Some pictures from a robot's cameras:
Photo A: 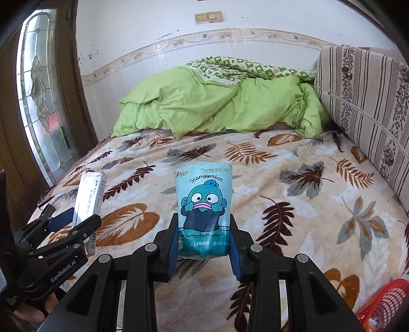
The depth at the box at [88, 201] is 17 cm.
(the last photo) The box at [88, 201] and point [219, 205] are 17 cm apart.
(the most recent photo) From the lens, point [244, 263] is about 7 cm away.
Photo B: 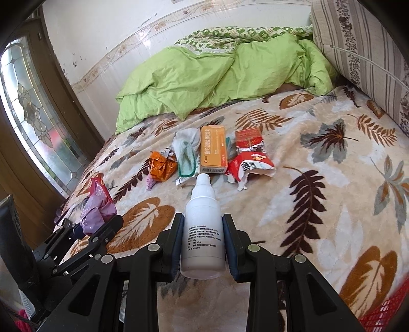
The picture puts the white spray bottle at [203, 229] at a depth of 10 cm.
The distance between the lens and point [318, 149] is 23 cm.
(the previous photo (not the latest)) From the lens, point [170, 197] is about 33 cm away.
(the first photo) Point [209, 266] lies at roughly 19 cm from the camera.
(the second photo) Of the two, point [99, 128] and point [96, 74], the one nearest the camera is point [96, 74].
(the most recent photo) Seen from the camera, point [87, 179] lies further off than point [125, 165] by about 10 cm.
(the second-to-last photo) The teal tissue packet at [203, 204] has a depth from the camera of 11 cm.
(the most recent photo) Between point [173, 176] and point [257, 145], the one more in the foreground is point [257, 145].
